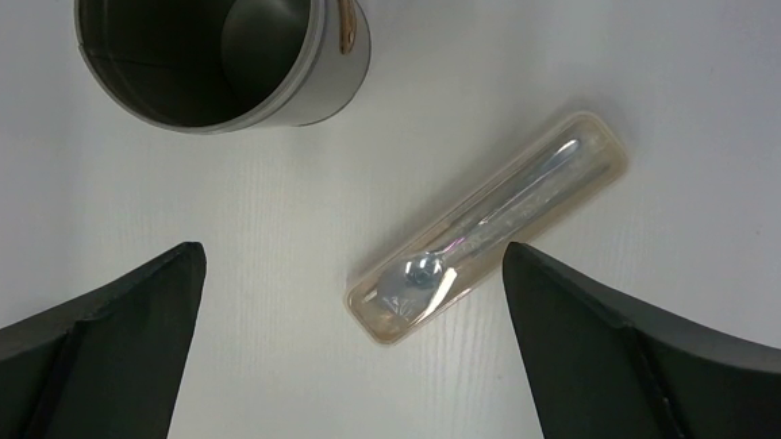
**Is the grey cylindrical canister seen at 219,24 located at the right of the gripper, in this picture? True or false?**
false

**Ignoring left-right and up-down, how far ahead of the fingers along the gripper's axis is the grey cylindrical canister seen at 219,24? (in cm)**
23.4 centimetres

